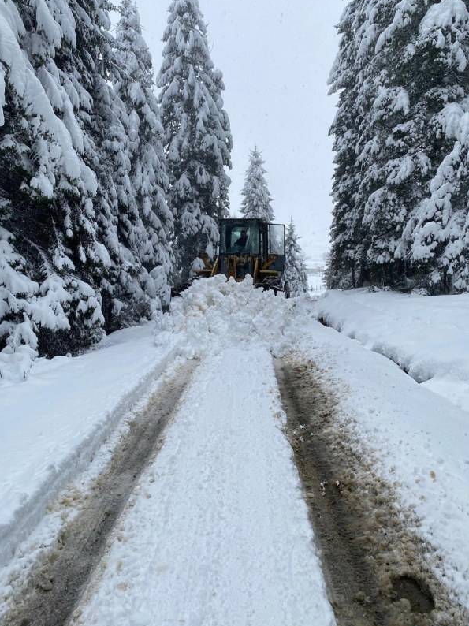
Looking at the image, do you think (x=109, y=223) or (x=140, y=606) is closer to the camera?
(x=140, y=606)

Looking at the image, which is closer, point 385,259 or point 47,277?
point 47,277

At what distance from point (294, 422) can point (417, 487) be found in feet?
5.53

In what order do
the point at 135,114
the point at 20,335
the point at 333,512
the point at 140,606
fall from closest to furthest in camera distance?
the point at 140,606 < the point at 333,512 < the point at 20,335 < the point at 135,114

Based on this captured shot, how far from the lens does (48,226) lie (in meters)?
6.50

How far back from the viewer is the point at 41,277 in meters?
6.43

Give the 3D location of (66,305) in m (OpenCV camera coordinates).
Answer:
(-2.79, -0.13, 6.18)

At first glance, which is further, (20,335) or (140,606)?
(20,335)

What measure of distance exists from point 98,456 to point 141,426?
0.68 m

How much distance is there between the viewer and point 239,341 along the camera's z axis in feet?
25.7

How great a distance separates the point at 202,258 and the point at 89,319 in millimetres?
8315

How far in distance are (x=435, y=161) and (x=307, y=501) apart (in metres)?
11.2

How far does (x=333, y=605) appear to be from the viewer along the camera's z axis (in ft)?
6.81

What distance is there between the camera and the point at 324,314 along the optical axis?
11.7 meters

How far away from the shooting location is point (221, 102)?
59.6ft

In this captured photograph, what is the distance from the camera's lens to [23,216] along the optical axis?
625cm

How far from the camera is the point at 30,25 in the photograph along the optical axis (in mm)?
5915

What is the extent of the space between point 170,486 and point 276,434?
1.29 metres

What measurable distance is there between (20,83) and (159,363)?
433cm

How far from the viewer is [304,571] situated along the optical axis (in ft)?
7.36

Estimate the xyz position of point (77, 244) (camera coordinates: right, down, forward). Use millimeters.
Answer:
(-3004, -1327, 7089)

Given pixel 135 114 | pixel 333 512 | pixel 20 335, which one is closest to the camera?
pixel 333 512

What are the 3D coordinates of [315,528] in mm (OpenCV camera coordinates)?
(580, 1536, 2663)
